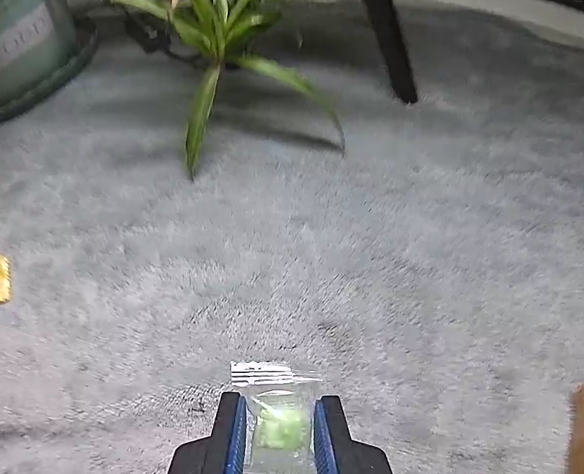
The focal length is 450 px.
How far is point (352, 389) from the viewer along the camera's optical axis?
0.177 meters

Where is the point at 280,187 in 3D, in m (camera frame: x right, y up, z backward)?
(-0.006, 0.027, -0.240)

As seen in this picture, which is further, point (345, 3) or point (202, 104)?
point (345, 3)

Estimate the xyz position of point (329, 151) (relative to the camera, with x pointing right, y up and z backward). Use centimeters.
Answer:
(2.2, 4.9, -25.2)

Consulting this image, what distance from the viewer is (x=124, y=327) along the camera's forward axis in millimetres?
202

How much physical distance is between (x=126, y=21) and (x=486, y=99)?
1.072 ft

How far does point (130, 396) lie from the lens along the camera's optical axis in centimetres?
18.2

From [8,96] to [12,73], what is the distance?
2.2 cm

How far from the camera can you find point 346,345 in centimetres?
18.8

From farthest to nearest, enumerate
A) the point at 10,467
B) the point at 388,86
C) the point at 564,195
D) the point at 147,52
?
1. the point at 147,52
2. the point at 388,86
3. the point at 564,195
4. the point at 10,467

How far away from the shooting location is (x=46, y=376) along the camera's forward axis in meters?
0.190

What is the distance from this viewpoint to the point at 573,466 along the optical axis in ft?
0.449

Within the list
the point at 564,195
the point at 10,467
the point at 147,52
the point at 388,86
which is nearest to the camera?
the point at 10,467

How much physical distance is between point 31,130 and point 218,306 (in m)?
0.231

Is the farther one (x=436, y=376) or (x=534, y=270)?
(x=534, y=270)

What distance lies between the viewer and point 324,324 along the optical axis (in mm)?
195

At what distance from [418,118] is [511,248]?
10.1cm

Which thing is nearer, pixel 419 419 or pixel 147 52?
pixel 419 419

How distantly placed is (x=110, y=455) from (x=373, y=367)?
123mm

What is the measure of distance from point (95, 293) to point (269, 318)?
94 millimetres

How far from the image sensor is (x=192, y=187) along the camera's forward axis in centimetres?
24.6

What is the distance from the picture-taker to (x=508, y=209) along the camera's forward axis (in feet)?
0.726

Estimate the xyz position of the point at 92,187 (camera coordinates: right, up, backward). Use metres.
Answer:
(-0.123, 0.034, -0.257)
